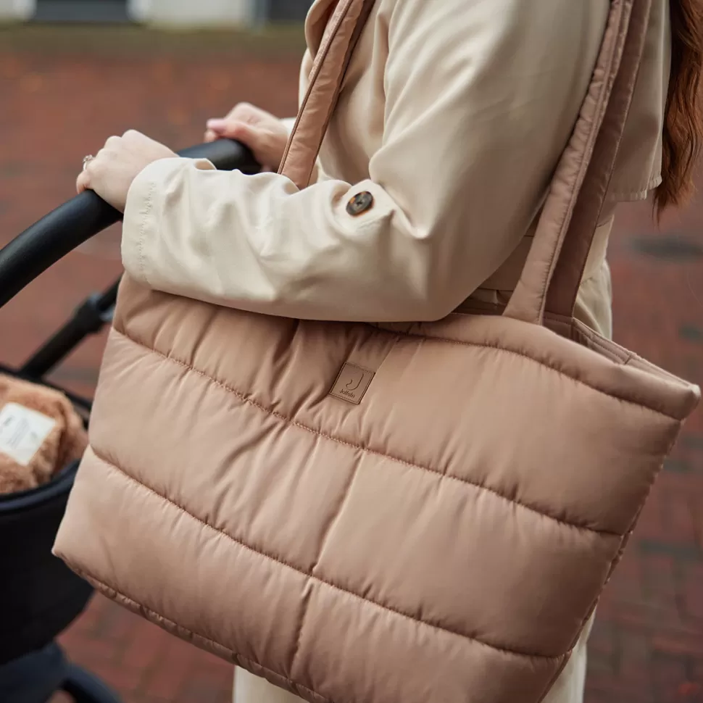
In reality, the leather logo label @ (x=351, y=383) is 2.6 cm wide.
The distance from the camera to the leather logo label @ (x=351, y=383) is 101.0 cm.
